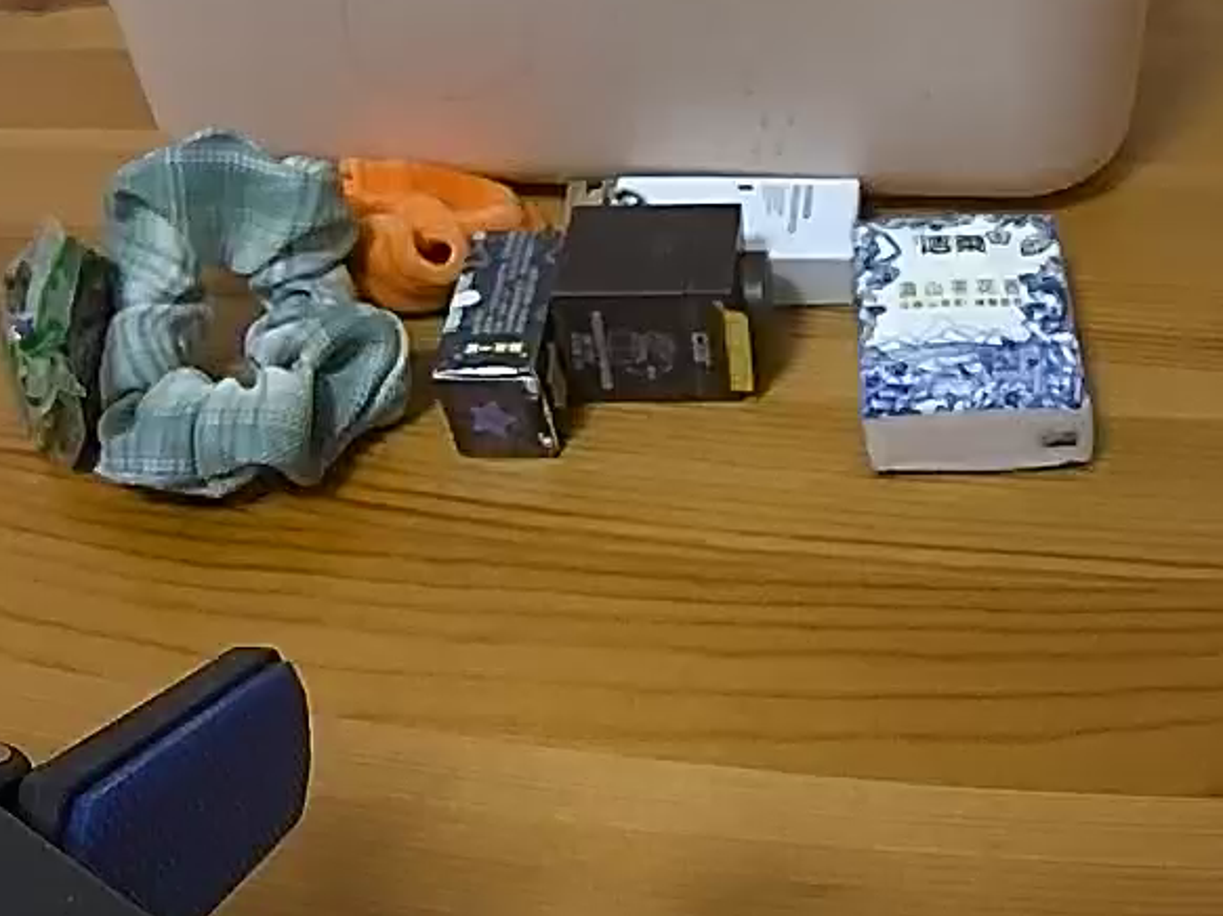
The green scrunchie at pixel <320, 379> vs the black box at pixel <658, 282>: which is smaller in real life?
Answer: black box
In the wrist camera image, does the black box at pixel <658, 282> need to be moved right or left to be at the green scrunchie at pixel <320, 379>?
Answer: left
